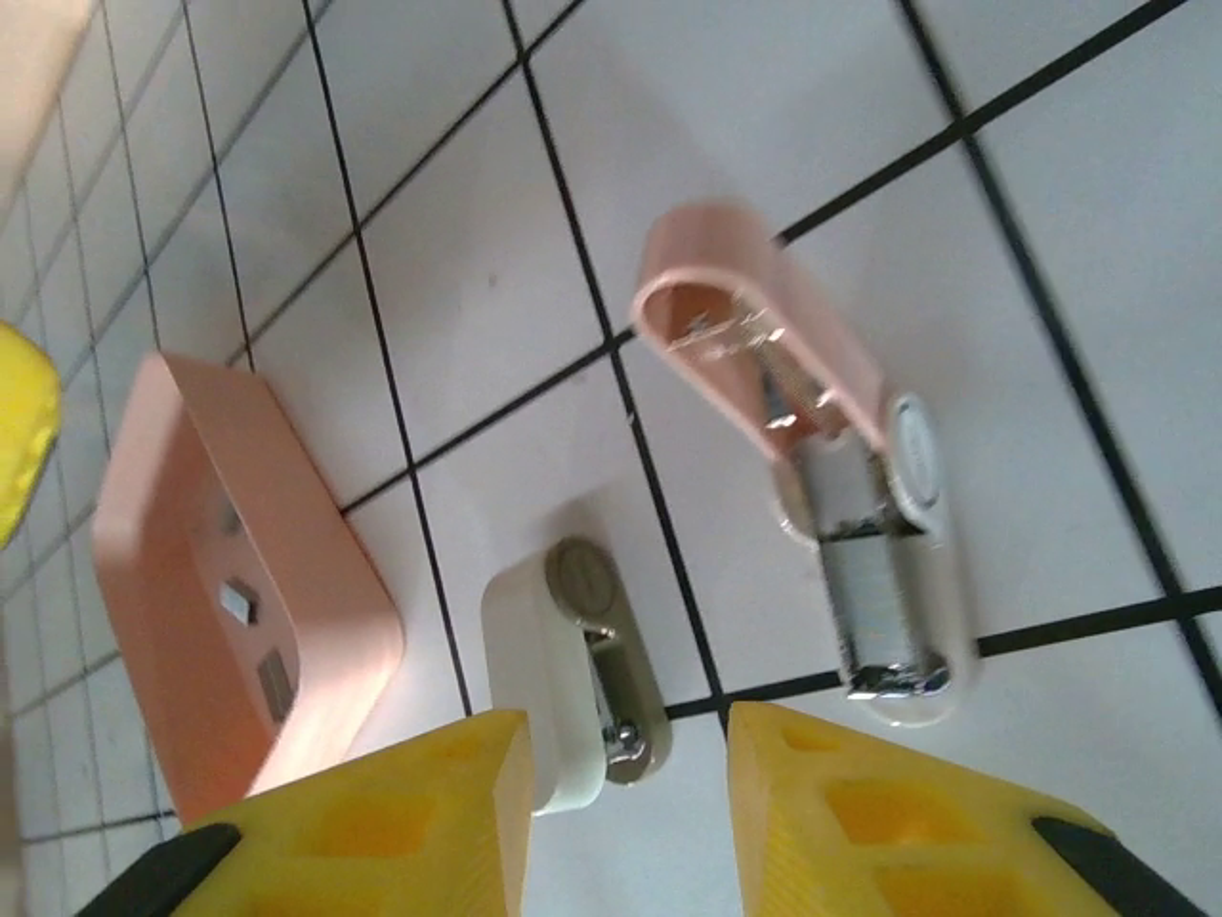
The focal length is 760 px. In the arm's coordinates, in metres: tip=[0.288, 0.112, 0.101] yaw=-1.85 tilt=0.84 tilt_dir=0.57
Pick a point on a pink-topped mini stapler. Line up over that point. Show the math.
Pink-topped mini stapler: at (821, 451)
Where the gripper would land: (867, 651)
Error right in the image ~ -0.004 m
Error up in the image ~ 0.039 m
Image right, in the arm's axes = (cos(yaw), sin(yaw)) = (cos(-1.85), sin(-1.85)) = (-0.276, -0.961)
Image up, in the arm's axes = (-sin(yaw), cos(yaw)) = (0.961, -0.276)
Move = error right * image right + error up * image up = -0.004 * (-0.276, -0.961) + 0.039 * (0.961, -0.276) = (0.039, -0.007) m
Goal = tip + move = (0.288, 0.112) + (0.039, -0.007) = (0.327, 0.105) m
Length of the move = sqrt(0.039**2 + (-0.007)**2) = 0.040 m
Already lined up (within 0.02 m)? 0.040 >= 0.02, so no
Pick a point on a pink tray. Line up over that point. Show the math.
Pink tray: at (306, 516)
Where the gripper would land: (867, 651)
Error right in the image ~ -0.213 m
Error up in the image ~ 0.028 m
Image right, in the arm's axes = (cos(yaw), sin(yaw)) = (cos(-1.85), sin(-1.85)) = (-0.276, -0.961)
Image up, in the arm's axes = (-sin(yaw), cos(yaw)) = (0.961, -0.276)
Move = error right * image right + error up * image up = -0.213 * (-0.276, -0.961) + 0.028 * (0.961, -0.276) = (0.086, 0.197) m
Goal = tip + move = (0.288, 0.112) + (0.086, 0.197) = (0.374, 0.309) m
Length of the move = sqrt(0.086**2 + 0.197**2) = 0.215 m
Already lined up (within 0.02 m)? 0.215 >= 0.02, so no
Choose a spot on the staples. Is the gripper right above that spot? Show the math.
Staples: at (241, 606)
Where the gripper would land: (867, 651)
Error right in the image ~ -0.296 m
Error up in the image ~ -0.013 m (measured parallel to the ground, though from here the point appears above the landing spot)
Image right, in the arm's axes = (cos(yaw), sin(yaw)) = (cos(-1.85), sin(-1.85)) = (-0.276, -0.961)
Image up, in the arm's axes = (-sin(yaw), cos(yaw)) = (0.961, -0.276)
Move = error right * image right + error up * image up = -0.296 * (-0.276, -0.961) + (-0.013) * (0.961, -0.276) = (0.069, 0.288) m
Goal = tip + move = (0.288, 0.112) + (0.069, 0.288) = (0.357, 0.400) m
Length of the move = sqrt(0.069**2 + 0.288**2) = 0.296 m
Lined up (within 0.02 m)? 0.296 >= 0.02, so no
